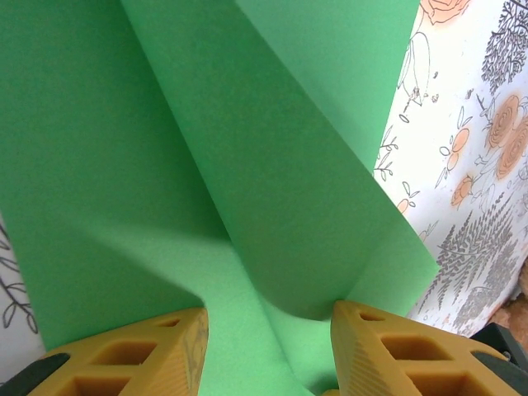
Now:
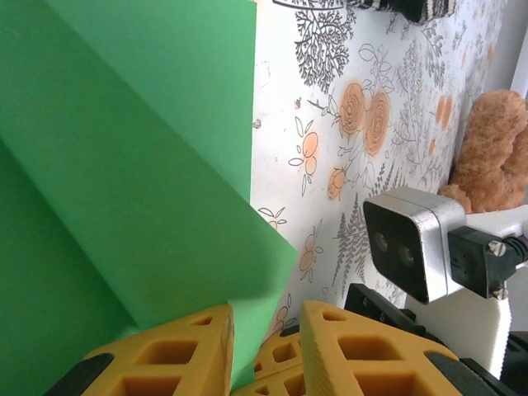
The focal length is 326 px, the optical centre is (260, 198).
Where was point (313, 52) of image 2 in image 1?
[500, 48]
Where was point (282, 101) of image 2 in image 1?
[460, 85]
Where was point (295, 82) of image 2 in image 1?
[476, 71]
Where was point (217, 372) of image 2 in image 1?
on the gripper
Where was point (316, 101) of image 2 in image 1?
[482, 99]
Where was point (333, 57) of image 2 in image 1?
[512, 60]
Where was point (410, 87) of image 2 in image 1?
out of view
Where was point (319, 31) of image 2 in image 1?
[513, 29]
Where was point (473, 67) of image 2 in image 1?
out of view
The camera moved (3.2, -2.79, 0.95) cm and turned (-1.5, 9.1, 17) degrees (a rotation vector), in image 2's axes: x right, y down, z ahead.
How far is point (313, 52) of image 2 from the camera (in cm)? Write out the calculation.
Same point in image 1: (500, 48)
Lens distortion: small
Without the rotation = (500, 48) rotated by (1.5, -9.1, -17) degrees = (382, -1)
Parallax in x = 382 - 313 = 69 px
Pixels from centre = 382 - 260 = 122 px
Depth = (focal length · move right - pixels from centre · move ahead) / parallax = (326 · 3.2 - 122 · 0.95) / 69 = (1043.2 - 115.9) / 69 = 927.3 / 69 = 13.4 cm
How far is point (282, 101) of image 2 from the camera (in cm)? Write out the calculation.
Same point in image 1: (460, 85)
Lens distortion: small
Without the rotation = (460, 85) rotated by (1.5, -9.1, -17) degrees = (358, 41)
Parallax in x = 358 - 282 = 76 px
Pixels from centre = 358 - 260 = 98 px
Depth = (focal length · move right - pixels from centre · move ahead) / parallax = (326 · 3.2 - 98 · 0.95) / 76 = (1043.2 - 93.1) / 76 = 950.1 / 76 = 12.5 cm
